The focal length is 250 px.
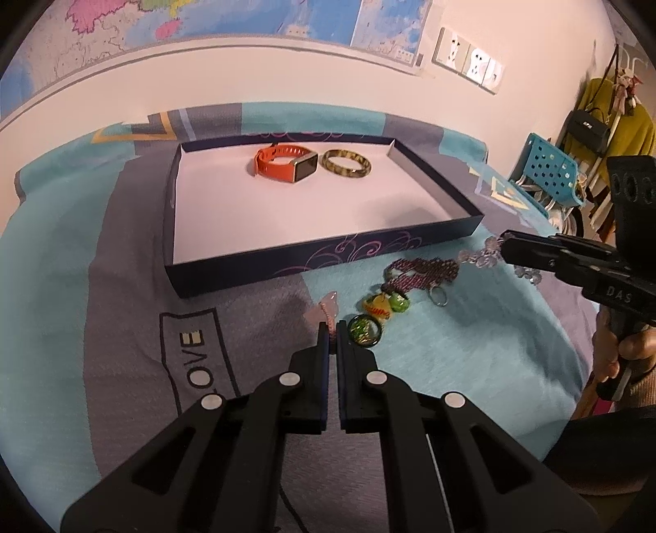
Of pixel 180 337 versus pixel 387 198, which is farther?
pixel 387 198

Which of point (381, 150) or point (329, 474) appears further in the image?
point (381, 150)

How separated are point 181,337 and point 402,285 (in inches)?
6.22

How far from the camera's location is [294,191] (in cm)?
23.9

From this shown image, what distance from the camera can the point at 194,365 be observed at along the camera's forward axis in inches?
4.64

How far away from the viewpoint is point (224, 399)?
6.8cm

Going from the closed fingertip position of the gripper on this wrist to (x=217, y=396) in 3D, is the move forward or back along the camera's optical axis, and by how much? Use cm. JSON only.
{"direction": "back", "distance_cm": 6.2}

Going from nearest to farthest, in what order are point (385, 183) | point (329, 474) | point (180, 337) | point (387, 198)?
point (329, 474), point (180, 337), point (387, 198), point (385, 183)

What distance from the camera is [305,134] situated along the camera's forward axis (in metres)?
0.282

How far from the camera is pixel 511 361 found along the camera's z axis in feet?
0.519

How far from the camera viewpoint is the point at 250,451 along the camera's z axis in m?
0.048

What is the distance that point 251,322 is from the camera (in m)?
0.146

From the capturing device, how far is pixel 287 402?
7.1 cm

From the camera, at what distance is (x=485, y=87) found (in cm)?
41.1

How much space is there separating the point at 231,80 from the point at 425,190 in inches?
12.53

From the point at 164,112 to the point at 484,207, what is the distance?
49.3cm

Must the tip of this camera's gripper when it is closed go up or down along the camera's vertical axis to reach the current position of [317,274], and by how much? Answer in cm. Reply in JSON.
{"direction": "up", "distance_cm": 2.8}

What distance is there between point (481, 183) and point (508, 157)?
49.1cm

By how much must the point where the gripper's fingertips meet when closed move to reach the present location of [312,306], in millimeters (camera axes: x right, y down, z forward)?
(-11, -8, 31)

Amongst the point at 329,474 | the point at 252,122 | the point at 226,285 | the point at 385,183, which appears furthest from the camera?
the point at 252,122

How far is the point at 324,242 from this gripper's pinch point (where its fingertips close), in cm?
5.8

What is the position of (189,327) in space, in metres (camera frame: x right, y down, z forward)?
(-0.085, 0.038, 0.132)

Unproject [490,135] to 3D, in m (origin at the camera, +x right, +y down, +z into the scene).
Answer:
(0.467, -0.375, 0.549)

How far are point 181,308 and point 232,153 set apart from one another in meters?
0.197

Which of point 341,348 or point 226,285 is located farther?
point 226,285

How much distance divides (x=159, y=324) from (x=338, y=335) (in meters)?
0.110

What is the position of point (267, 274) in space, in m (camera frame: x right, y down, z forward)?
(-0.041, 0.006, 0.162)
